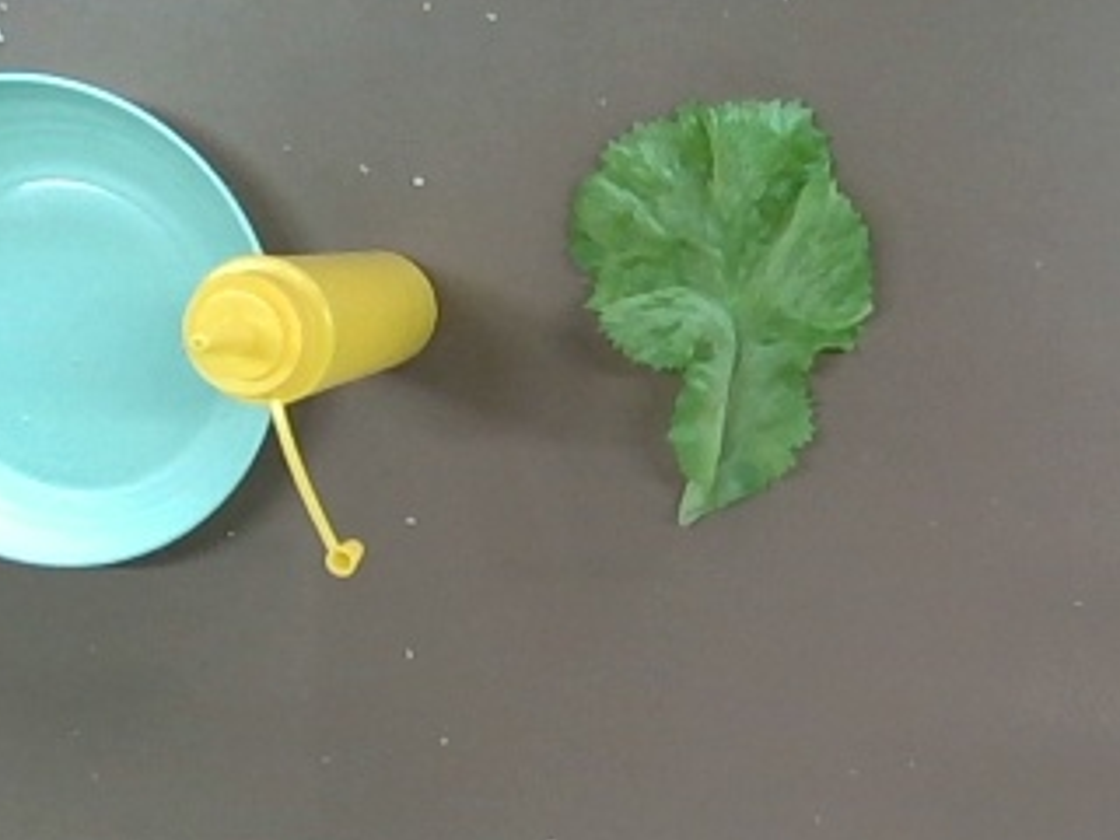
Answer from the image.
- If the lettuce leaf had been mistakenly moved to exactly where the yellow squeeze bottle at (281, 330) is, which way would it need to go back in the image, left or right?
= right
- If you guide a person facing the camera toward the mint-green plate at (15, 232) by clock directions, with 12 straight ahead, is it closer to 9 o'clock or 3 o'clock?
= 3 o'clock
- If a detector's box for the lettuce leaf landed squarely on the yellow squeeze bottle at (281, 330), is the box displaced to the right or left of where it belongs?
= left
